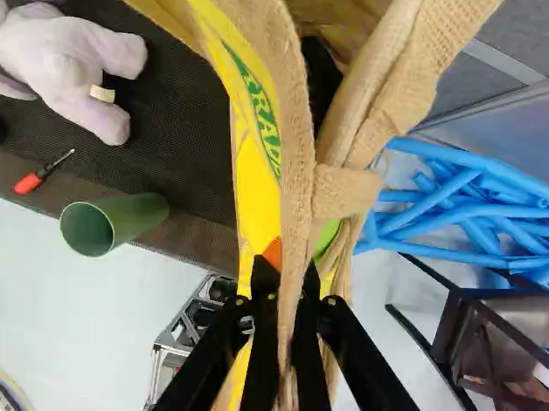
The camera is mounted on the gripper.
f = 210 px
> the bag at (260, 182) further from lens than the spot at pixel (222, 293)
No.
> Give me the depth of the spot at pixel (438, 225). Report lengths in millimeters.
Approximately 931mm.
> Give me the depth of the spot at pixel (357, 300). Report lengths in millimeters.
Approximately 1188mm.
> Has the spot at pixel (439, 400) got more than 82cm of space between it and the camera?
Yes.
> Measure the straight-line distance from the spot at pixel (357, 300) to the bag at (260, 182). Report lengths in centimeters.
Approximately 123.0cm.
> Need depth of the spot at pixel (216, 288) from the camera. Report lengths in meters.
Approximately 1.061m.
